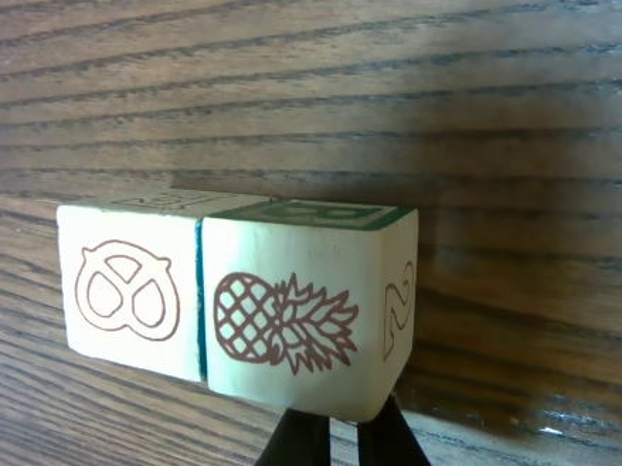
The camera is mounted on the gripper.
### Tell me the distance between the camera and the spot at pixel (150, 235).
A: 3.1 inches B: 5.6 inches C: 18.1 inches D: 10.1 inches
A: 3.1 inches

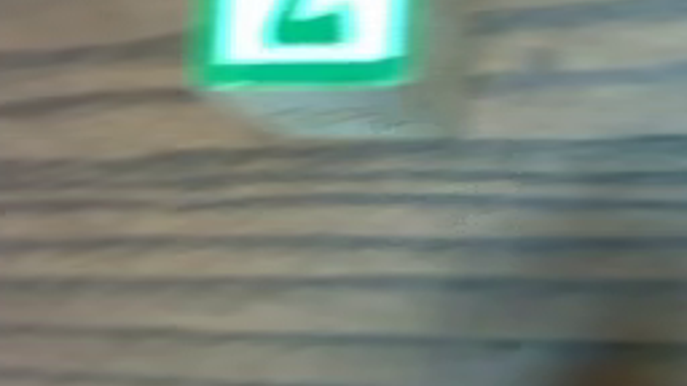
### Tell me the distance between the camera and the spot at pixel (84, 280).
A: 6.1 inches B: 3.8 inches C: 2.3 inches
A: 6.1 inches

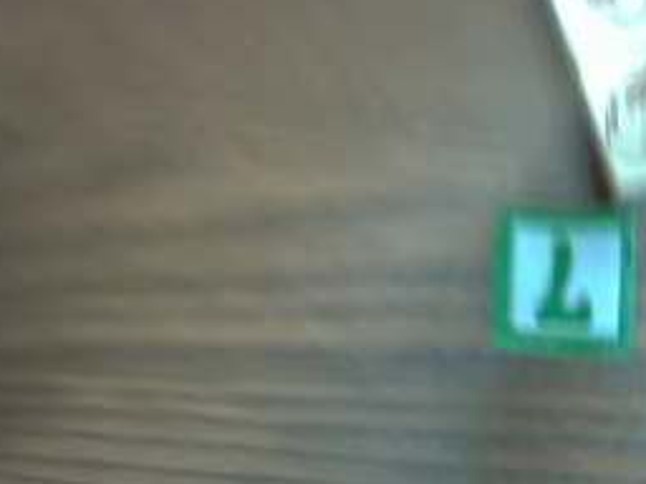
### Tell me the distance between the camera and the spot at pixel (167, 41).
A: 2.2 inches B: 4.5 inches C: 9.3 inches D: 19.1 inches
C: 9.3 inches

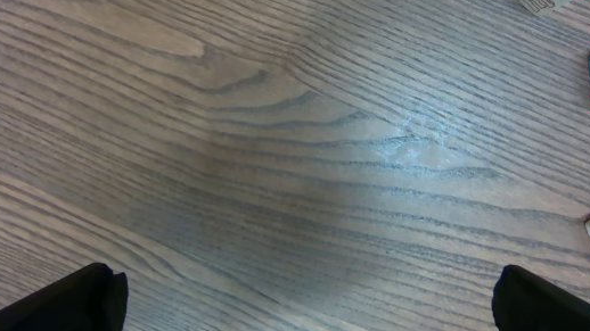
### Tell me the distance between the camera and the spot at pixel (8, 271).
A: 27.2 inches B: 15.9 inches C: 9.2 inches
C: 9.2 inches

